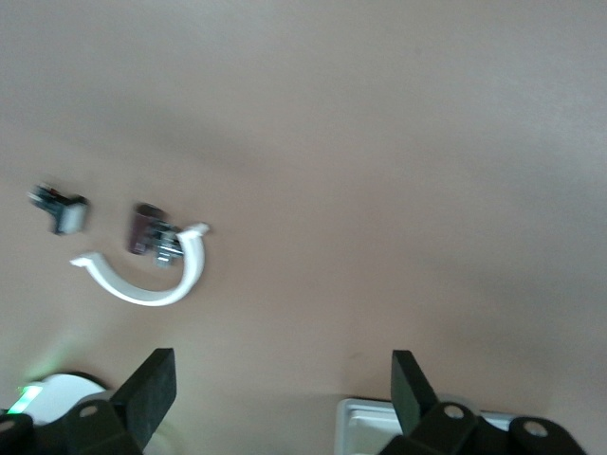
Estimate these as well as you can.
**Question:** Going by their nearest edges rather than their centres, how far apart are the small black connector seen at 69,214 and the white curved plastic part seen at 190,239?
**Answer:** 3.1 centimetres

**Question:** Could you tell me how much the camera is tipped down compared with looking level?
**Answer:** 65 deg

